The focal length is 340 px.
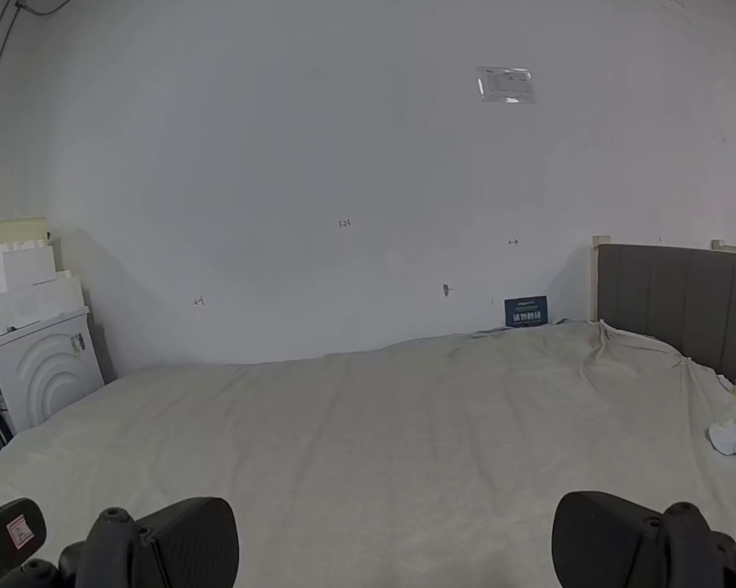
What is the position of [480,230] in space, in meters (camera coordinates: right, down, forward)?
(0.402, -0.236, 1.174)

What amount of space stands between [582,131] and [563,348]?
0.898 meters

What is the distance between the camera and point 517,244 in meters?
1.168

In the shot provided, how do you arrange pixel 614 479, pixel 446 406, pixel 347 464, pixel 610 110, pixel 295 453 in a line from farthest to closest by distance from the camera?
pixel 610 110
pixel 446 406
pixel 295 453
pixel 347 464
pixel 614 479

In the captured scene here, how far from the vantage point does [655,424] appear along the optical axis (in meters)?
0.417

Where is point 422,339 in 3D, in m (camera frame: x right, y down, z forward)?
(0.199, 0.163, 1.213)

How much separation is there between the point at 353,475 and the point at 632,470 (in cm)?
43.9

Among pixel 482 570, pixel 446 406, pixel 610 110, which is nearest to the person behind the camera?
pixel 482 570

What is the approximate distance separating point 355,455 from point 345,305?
74.5 centimetres

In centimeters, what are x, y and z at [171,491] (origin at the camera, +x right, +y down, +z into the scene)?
(-35.3, 32.7, 45.8)

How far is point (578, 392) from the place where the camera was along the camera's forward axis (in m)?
0.601

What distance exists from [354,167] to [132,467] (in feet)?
3.661

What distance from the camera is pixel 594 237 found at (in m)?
1.092

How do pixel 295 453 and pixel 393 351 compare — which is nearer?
pixel 295 453

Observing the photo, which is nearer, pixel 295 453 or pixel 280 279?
pixel 295 453

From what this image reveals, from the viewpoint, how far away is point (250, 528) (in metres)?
0.378

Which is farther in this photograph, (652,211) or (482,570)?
(652,211)

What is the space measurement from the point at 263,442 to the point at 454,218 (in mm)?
954

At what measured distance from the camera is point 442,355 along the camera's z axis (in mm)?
981

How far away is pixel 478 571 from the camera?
0.271 m

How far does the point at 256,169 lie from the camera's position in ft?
3.942

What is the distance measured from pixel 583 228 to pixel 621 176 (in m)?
0.311

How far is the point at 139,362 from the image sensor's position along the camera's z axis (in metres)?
1.348
